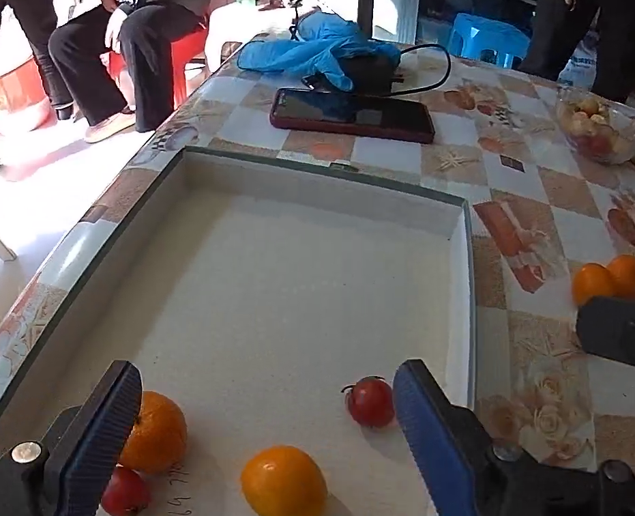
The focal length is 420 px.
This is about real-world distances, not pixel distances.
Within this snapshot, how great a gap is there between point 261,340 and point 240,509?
9.3 cm

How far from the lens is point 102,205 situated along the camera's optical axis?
28.6 cm

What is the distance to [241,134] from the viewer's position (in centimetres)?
37.4

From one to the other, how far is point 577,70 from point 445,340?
160.5 centimetres

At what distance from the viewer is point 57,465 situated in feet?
0.199

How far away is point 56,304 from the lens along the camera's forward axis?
0.223m

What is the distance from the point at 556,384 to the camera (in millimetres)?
217

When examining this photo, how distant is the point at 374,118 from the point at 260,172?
161 millimetres

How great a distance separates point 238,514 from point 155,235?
0.615 feet

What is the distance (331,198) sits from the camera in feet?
0.974

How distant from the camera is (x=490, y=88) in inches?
20.05

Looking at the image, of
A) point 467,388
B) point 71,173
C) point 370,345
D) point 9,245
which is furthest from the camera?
point 71,173

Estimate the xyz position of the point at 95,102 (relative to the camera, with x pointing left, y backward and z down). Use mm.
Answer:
(779, -1277, -563)

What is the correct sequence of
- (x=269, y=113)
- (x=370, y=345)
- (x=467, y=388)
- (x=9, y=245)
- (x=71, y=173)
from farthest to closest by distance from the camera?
(x=71, y=173)
(x=9, y=245)
(x=269, y=113)
(x=370, y=345)
(x=467, y=388)

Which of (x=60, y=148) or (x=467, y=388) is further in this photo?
(x=60, y=148)

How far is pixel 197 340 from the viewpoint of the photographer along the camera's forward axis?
0.220m

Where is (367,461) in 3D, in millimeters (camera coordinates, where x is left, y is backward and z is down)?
(-26, -183, 96)

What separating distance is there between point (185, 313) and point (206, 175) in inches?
4.65

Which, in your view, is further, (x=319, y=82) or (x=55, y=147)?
(x=55, y=147)

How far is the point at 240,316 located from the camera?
9.26 inches

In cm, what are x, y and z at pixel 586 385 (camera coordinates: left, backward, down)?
(-17.3, -21.8, 7.9)

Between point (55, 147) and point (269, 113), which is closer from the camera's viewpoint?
point (269, 113)

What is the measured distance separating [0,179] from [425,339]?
1.519 metres
